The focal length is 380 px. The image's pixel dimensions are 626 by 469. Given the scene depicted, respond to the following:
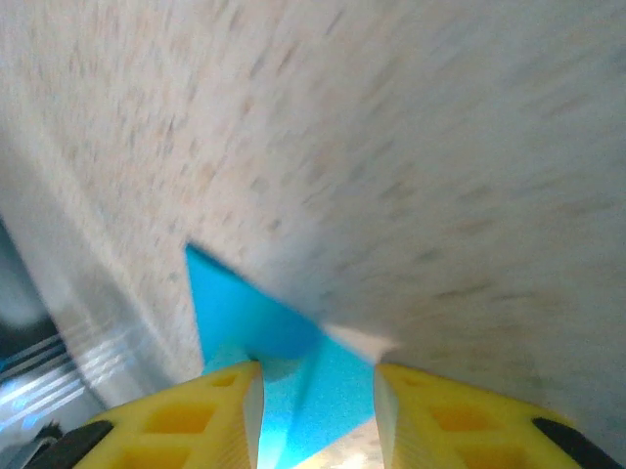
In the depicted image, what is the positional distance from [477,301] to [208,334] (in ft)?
0.39

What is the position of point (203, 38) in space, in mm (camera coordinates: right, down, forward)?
(-26, -47, 90)

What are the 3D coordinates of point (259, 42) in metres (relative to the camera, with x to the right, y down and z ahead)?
(-0.011, -0.040, 0.078)

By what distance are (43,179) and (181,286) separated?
176 mm

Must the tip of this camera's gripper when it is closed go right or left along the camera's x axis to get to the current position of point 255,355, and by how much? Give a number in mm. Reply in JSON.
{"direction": "left", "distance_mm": 22}

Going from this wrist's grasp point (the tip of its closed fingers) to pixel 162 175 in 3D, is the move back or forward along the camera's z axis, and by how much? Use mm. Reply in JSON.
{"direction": "forward", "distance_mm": 40}

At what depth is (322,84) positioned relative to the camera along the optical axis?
72 millimetres

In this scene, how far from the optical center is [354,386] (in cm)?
10.2

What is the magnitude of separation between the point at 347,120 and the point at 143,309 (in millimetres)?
186

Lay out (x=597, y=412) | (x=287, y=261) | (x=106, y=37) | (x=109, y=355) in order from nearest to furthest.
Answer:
1. (x=597, y=412)
2. (x=287, y=261)
3. (x=106, y=37)
4. (x=109, y=355)

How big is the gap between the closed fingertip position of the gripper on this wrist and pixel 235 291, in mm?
45

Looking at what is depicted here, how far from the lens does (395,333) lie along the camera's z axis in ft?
0.28

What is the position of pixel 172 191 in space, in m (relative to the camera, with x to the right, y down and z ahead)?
(-0.049, -0.016, 0.132)

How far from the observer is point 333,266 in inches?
3.54

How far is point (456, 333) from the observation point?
7.3 centimetres

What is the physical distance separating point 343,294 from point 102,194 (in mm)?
150

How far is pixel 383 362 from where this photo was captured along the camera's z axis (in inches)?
3.58

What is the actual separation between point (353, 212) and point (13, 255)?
695mm

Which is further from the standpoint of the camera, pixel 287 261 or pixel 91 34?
pixel 91 34

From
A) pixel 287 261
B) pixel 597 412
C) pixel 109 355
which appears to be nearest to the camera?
pixel 597 412

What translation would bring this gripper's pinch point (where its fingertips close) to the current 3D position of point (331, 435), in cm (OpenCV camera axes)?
(0.4, 2.8, 2.7)

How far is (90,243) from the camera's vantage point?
0.788ft

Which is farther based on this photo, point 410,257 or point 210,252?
point 210,252

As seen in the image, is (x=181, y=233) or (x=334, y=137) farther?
(x=181, y=233)

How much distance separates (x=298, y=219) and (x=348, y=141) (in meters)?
0.03

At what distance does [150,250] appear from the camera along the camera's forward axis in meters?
0.17

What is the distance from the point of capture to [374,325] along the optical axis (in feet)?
0.29
